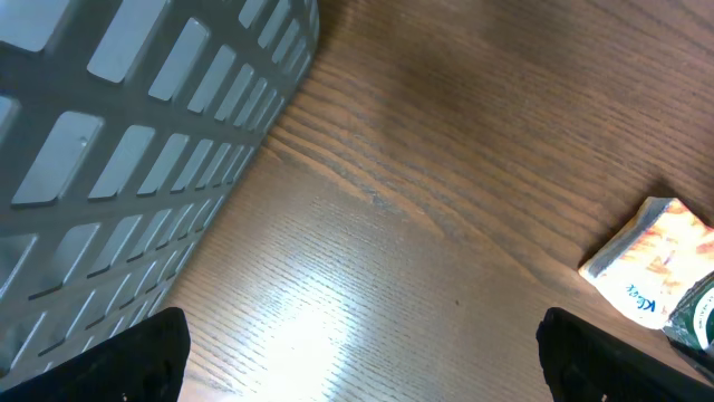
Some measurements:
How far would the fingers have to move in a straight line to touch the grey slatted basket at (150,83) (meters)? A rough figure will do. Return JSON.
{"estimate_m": 0.10}
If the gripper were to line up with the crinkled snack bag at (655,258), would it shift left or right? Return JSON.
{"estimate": "right"}
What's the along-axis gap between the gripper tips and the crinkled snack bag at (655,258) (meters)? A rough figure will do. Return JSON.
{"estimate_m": 0.12}
